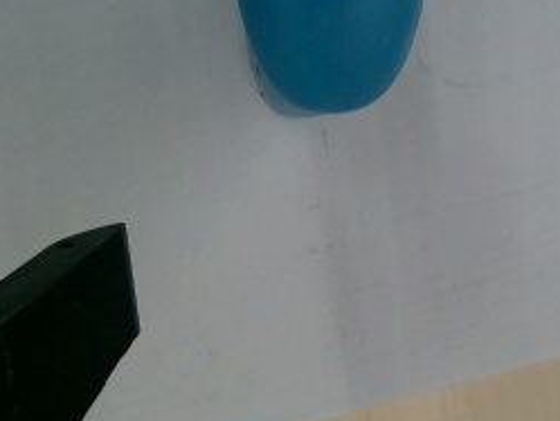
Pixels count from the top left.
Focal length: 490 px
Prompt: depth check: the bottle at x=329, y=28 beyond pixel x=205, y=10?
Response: No.

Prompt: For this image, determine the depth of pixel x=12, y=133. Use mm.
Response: I'd estimate 283 mm.

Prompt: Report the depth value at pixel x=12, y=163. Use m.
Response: Roughly 0.285 m.

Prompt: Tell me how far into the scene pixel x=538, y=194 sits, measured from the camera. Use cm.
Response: 29.8 cm, roughly.

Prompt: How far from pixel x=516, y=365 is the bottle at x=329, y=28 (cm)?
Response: Estimated: 28.9 cm.

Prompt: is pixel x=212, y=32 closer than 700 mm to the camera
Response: Yes.

